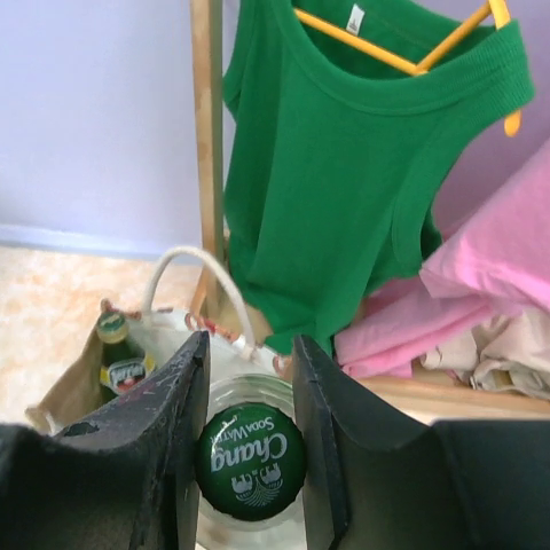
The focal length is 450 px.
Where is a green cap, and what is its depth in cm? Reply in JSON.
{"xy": [251, 453], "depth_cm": 10.2}
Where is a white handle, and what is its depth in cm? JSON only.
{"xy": [180, 251], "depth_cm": 39.3}
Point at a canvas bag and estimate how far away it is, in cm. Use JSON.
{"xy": [165, 329], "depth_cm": 48.7}
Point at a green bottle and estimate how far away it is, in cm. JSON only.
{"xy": [124, 366], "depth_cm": 43.6}
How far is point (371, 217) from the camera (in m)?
0.37
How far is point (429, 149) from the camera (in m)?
0.29
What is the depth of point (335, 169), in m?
0.39
